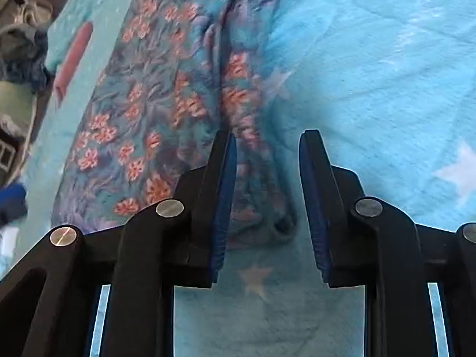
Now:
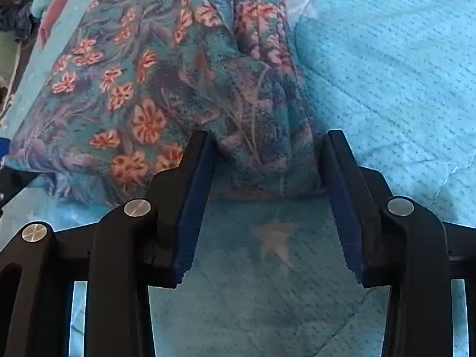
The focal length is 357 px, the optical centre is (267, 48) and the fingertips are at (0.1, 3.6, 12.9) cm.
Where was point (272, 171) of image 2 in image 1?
[249, 224]
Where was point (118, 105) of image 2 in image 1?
[134, 177]
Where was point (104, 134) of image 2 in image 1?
[125, 201]
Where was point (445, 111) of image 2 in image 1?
[384, 180]
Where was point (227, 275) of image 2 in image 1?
[219, 308]
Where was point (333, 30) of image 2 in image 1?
[299, 111]
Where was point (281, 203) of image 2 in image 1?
[258, 253]
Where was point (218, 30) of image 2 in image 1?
[201, 119]
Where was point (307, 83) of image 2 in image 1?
[279, 155]
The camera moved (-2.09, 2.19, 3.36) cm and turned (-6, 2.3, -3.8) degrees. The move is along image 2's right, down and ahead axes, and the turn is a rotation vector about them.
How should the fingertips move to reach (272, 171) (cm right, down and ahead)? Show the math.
Match in image 1: (249, 224)
Lens distortion: too large to triangulate
Depth by eye: about 11.1 cm
Right of the camera: about 0.2 cm
Down from the camera: about 4.0 cm
From the fingertips = (right, down, depth) - fingertips = (0.2, 4.0, 11.1) - (0.1, 3.6, 12.9) = (0.1, 0.4, -1.8) cm
Would closing now pinch that exact spot? yes
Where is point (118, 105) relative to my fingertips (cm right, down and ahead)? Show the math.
Match in image 1: (134, 177)
Lens distortion: too large to triangulate
Depth by eye: about 15.2 cm
Right of the camera: about -6.8 cm
Down from the camera: about 2.6 cm
From the fingertips = (right, down, depth) - fingertips = (-6.8, 2.6, 15.2) - (0.1, 3.6, 12.9) = (-6.9, -1.0, 2.3) cm
Would closing now pinch that exact spot? no
